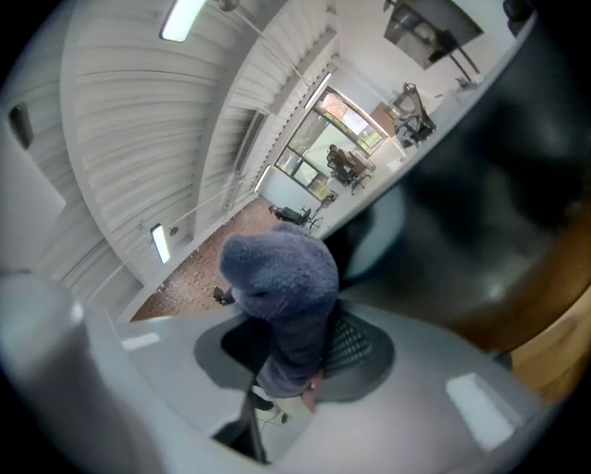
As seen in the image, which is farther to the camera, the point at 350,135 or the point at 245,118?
the point at 350,135

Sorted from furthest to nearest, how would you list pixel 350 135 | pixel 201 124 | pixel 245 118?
pixel 350 135
pixel 245 118
pixel 201 124

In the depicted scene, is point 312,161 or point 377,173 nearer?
point 377,173

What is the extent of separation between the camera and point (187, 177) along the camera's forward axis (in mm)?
1938

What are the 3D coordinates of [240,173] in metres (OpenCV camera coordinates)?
(-1.255, -1.452, 2.957)

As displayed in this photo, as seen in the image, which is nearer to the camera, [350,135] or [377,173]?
[377,173]

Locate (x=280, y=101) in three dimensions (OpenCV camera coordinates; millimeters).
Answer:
(-331, -2977, 2377)

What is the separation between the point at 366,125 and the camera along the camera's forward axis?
11.364 ft

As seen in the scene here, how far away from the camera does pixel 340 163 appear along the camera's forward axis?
284.3cm

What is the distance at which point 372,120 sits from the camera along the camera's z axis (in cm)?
315.4

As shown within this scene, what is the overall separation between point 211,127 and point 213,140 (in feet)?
0.645

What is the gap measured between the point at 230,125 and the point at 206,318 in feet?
9.506

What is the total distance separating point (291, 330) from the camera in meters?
0.078

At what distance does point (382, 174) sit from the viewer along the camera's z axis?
8.331 ft

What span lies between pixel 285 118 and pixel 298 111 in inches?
20.51

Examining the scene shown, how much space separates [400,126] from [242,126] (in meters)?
2.694

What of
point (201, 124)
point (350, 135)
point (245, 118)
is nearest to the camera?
point (201, 124)

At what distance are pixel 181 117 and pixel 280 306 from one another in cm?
219.3

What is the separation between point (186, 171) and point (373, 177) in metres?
3.659

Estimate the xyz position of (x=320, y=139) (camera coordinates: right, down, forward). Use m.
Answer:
(0.866, -3.286, 4.163)

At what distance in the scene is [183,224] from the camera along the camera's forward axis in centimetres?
276.5

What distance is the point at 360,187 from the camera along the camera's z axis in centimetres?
317.4

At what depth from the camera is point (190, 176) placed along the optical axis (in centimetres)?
201.2
